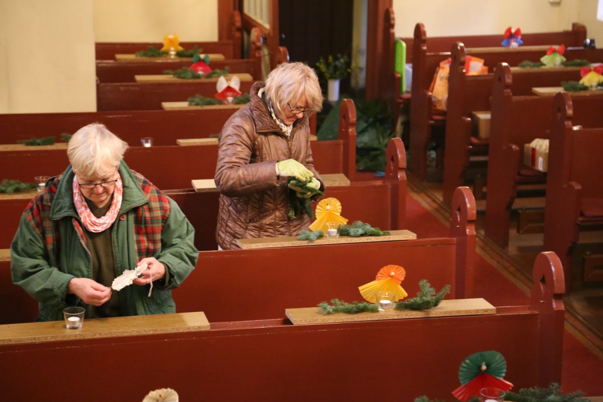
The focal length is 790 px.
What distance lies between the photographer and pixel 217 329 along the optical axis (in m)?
2.49

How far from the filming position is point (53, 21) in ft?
18.0

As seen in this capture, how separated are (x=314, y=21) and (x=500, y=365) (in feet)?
29.0

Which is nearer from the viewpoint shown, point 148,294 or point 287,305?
point 148,294

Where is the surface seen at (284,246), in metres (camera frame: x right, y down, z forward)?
(-0.07, 0.19, 3.32)

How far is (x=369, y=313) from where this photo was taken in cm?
262

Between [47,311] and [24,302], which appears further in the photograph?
[24,302]

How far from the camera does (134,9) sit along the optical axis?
29.1ft

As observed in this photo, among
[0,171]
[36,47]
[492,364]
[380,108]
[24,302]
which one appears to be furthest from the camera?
[380,108]

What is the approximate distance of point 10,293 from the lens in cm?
307

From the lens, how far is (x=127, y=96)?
638 centimetres

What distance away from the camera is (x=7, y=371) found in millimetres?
2340

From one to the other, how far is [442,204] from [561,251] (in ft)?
5.76

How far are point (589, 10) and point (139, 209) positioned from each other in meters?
7.13

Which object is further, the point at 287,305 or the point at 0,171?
the point at 0,171

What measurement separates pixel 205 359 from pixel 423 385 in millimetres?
735

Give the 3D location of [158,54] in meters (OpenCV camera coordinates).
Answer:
(-1.37, -1.41, 7.62)

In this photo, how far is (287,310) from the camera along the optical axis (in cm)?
265

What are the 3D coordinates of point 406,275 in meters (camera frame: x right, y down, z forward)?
(0.46, 0.32, 3.46)

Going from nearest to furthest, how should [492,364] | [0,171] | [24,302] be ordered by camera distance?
[492,364]
[24,302]
[0,171]

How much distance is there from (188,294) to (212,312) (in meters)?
0.13

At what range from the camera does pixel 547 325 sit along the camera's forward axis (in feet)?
8.82

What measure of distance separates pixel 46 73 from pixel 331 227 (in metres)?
3.03
